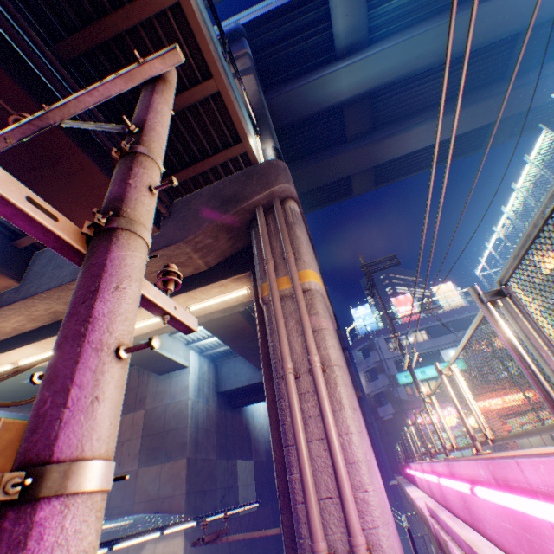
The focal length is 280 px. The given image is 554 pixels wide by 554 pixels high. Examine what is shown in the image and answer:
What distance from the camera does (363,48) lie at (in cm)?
2031

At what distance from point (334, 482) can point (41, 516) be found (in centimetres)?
496

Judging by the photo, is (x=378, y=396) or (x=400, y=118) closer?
(x=400, y=118)

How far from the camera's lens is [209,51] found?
21.2 feet

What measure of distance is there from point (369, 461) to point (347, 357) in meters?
15.0

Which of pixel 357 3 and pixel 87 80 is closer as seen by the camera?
pixel 87 80

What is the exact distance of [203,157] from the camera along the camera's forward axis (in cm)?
870

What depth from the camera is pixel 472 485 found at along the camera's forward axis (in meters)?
2.86

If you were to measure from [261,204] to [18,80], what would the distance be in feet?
18.2

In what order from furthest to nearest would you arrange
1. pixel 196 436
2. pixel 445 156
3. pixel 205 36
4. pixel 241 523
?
pixel 445 156, pixel 241 523, pixel 196 436, pixel 205 36

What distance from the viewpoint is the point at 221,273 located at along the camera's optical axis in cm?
875

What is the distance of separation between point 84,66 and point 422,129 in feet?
87.4

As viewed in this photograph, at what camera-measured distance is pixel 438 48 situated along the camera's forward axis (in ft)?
65.6

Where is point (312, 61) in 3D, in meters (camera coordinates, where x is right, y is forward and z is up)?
(2.64, 20.83, 16.24)

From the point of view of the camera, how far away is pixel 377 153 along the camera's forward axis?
26.0 m

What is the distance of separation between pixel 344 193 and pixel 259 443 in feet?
87.1

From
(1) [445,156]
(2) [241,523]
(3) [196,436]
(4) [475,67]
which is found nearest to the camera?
(3) [196,436]

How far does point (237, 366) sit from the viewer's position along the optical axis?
67.1 ft

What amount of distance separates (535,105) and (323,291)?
3204 centimetres

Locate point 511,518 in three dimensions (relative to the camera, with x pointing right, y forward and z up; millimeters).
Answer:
(2201, 2604, -2274)

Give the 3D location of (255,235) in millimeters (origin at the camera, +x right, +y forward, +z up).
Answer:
(-603, 7875, 1194)

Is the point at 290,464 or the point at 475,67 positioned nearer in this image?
the point at 290,464

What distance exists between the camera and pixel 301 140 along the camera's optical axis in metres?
25.4
